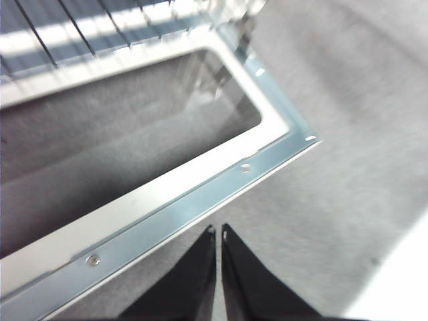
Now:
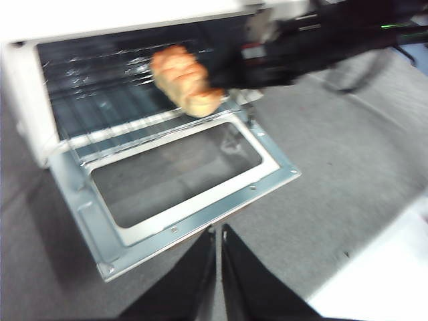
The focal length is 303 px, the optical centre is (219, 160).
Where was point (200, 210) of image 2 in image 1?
[148, 215]
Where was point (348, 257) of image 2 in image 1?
[376, 265]
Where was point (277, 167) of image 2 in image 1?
[285, 130]
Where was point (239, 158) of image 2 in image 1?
[222, 113]
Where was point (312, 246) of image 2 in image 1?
[329, 253]
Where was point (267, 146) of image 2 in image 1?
[269, 94]
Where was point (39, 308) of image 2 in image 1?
out of view
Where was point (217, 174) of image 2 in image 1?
[185, 141]
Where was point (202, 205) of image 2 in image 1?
[154, 205]
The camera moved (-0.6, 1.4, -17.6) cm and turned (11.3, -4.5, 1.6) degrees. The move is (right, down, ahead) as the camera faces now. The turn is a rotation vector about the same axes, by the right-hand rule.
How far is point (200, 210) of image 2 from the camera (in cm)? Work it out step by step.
In image 1: (148, 215)
Lens distortion: small
Without the rotation = (148, 215) rotated by (-11.3, 4.5, -1.6) degrees = (172, 280)
Shift in y = 280 - 210 = 70 px
Pixels from centre = 280 - 160 = 120 px
Depth = (focal length × move down - pixels from centre × move ahead) / shift = (303 × 1.4 - 120 × (-17.6)) / 70 = (424.2 - (-2112)) / 70 = 2536.2 / 70 = 36.2 cm
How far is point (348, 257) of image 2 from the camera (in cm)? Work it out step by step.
In image 1: (376, 265)
Lens distortion: small
Without the rotation = (376, 265) rotated by (-11.3, 4.5, -1.6) degrees = (429, 340)
Shift in y = 340 - 257 = 83 px
Pixels from centre = 340 - 160 = 180 px
Depth = (focal length × move down - pixels from centre × move ahead) / shift = (303 × 1.4 - 180 × (-17.6)) / 83 = (424.2 - (-3168)) / 83 = 3592.2 / 83 = 43.3 cm
